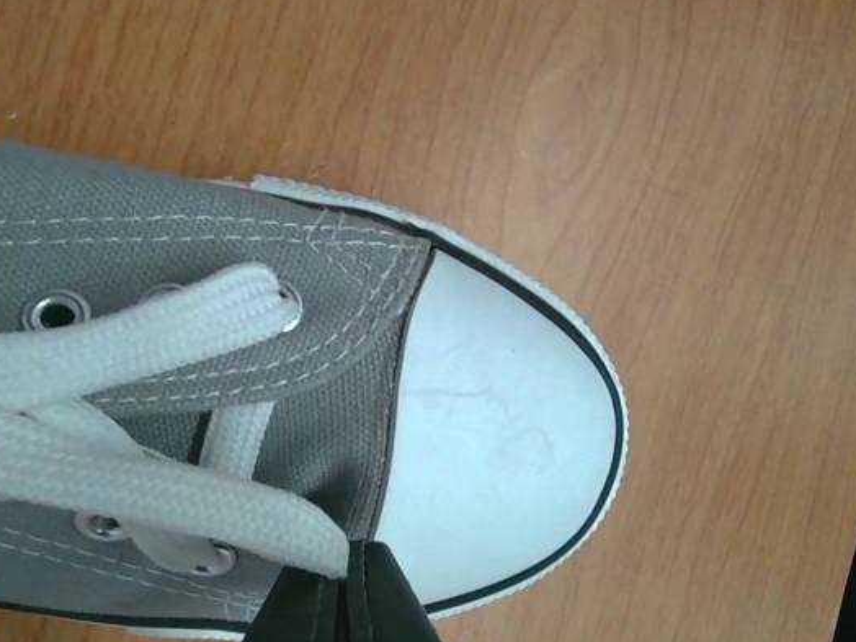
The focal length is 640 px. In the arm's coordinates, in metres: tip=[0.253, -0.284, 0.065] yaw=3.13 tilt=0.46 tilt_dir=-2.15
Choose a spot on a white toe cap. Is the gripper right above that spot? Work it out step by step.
White toe cap: at (508, 428)
Spot straight below the gripper: (343, 580)
Error right in the picture ≈ 0.031 m
Error up in the picture ≈ 0.020 m
Picture right, in the arm's axes = (cos(yaw), sin(yaw)) = (cos(3.13), sin(3.13)) = (-1.000, 0.012)
Picture up, in the arm's axes = (-sin(yaw), cos(yaw)) = (-0.012, -1.000)
Move = error right × picture right + error up × picture up = 0.031 × (-1.000, 0.012) + 0.020 × (-0.012, -1.000) = (-0.031, -0.020) m
New position = tip + move = (0.253, -0.284) + (-0.031, -0.020) = (0.222, -0.304) m
Distance to move = √((-0.031)² + (-0.020)²) = 0.037 m
Lined up (within 0.02 m)? 0.037 ≥ 0.02, so no
